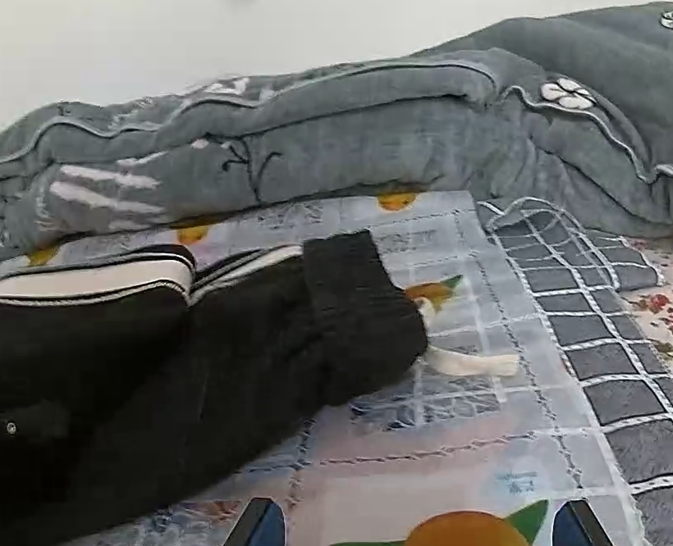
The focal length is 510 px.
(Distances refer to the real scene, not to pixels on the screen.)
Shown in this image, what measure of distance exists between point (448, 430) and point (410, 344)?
5.7 cm

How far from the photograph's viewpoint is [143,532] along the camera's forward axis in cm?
19.9

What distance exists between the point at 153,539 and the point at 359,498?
0.098m

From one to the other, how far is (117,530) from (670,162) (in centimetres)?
54.3

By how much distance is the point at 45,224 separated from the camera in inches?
24.82

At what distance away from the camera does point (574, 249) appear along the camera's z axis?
42.1 cm

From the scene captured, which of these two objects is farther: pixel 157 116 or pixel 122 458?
pixel 157 116

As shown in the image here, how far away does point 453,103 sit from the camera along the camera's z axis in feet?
1.743

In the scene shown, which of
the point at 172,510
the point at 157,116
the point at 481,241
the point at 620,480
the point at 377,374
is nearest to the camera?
the point at 620,480

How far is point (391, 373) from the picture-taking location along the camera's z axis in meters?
0.269

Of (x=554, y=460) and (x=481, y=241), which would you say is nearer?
(x=554, y=460)

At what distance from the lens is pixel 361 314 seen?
11.62 inches

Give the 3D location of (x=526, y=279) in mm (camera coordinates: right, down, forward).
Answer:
(144, 2, 370)

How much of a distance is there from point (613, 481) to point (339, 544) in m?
0.121

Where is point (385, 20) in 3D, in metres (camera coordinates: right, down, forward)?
(0.065, -0.434, 0.786)

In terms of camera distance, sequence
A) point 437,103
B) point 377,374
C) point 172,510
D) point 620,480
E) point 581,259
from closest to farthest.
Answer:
1. point 620,480
2. point 172,510
3. point 377,374
4. point 581,259
5. point 437,103

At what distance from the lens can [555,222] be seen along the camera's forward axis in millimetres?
482

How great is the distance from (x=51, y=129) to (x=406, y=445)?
0.694 metres

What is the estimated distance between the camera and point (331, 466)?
8.68 inches

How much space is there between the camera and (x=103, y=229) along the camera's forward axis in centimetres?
62.3

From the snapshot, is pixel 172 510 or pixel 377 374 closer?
pixel 172 510

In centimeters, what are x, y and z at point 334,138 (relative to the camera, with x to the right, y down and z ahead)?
(-0.6, -15.2, 55.6)

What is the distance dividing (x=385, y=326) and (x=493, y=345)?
7.1 centimetres
